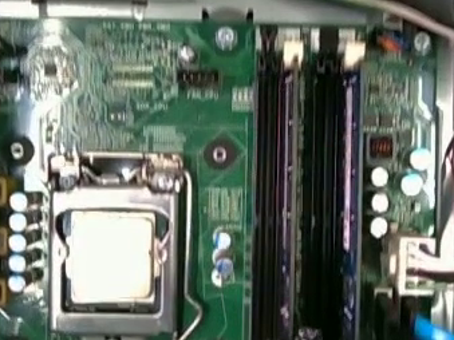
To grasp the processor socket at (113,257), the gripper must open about 1.3 inches.
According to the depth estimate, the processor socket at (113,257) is 7.5 inches from the camera.
